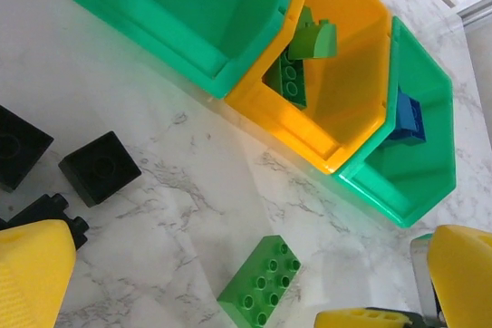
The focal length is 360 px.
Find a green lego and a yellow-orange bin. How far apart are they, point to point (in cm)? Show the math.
Green lego: at (249, 299), depth ≈ 23.8 cm
Yellow-orange bin: at (345, 84), depth ≈ 35.1 cm
Gap across the image ≈ 18.6 cm
Depth gap = 35.1 - 23.8 = 11.3 cm
Straight-line distance = √(gap across the image² + depth gap²) = √(18.6² + 11.3²) = 21.8 cm
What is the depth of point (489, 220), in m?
0.570
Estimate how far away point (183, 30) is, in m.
0.237
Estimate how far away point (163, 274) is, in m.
0.229
